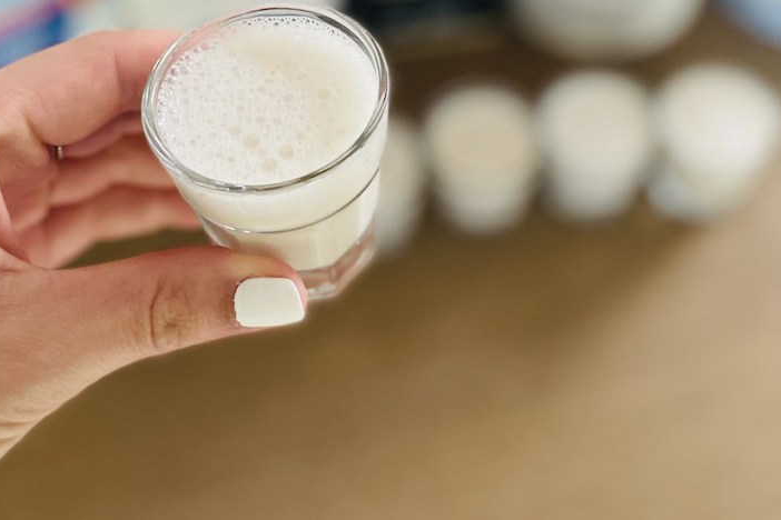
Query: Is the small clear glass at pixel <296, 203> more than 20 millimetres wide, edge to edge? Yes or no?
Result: yes
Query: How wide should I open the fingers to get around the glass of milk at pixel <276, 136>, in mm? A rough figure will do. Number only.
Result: 46
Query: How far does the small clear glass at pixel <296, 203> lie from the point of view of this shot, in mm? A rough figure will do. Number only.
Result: 268
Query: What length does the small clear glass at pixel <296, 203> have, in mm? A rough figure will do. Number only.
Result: 58
